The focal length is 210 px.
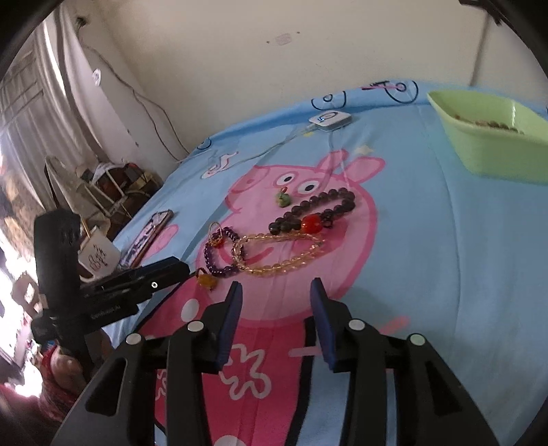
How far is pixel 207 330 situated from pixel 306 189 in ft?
0.587

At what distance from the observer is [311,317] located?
120 mm

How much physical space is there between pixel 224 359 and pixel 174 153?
0.827 meters

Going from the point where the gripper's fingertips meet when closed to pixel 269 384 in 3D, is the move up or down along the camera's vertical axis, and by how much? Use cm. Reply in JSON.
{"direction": "down", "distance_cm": 4.9}

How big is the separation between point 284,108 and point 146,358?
52.1 cm

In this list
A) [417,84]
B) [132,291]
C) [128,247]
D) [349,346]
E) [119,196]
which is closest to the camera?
[349,346]

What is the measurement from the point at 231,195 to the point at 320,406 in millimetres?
262

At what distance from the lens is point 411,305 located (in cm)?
9.5

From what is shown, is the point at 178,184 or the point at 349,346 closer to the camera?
the point at 349,346

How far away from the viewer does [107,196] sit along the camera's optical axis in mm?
610

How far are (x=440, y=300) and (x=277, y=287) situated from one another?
0.109 meters

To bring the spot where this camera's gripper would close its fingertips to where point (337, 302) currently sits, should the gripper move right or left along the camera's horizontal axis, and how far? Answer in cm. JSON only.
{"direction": "right", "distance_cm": 2.9}

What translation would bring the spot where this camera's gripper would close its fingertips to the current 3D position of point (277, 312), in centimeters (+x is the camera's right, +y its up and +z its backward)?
(0.0, -1.5, -0.4)

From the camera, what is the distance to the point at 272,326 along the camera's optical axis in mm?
127

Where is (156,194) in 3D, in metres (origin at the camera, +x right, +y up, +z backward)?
(-0.350, 0.119, -0.540)

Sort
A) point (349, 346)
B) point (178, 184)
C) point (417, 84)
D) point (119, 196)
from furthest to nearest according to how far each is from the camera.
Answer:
1. point (119, 196)
2. point (178, 184)
3. point (417, 84)
4. point (349, 346)

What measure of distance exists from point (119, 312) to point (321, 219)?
17.8 centimetres

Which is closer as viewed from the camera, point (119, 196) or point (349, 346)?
point (349, 346)

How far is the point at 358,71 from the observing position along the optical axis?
0.314 m

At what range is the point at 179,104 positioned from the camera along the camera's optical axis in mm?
568

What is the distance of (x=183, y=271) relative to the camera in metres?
0.180

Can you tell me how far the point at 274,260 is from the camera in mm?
167

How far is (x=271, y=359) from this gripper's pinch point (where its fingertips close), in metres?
0.042

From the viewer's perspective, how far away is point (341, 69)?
327mm

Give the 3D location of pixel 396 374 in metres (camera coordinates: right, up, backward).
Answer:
(0.049, -0.056, -0.060)

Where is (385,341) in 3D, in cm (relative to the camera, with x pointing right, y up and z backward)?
(4.4, -4.3, -6.9)
